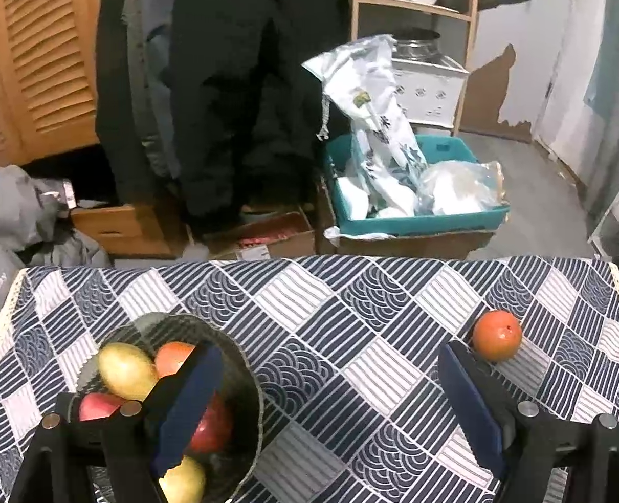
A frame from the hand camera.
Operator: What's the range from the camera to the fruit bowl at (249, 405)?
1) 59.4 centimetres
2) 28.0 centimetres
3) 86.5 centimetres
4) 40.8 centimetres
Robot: 2) 28.0 centimetres
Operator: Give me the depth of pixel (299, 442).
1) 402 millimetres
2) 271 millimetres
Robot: 2) 271 millimetres
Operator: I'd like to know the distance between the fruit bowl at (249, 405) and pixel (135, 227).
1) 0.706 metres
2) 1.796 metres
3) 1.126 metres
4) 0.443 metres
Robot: 1) 0.706 metres
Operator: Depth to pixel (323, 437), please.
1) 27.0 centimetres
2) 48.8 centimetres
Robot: 1) 27.0 centimetres
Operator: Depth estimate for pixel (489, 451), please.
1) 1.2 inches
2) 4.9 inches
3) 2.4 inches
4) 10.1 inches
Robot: 3) 2.4 inches
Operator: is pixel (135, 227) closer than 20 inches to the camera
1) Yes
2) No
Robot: 2) No
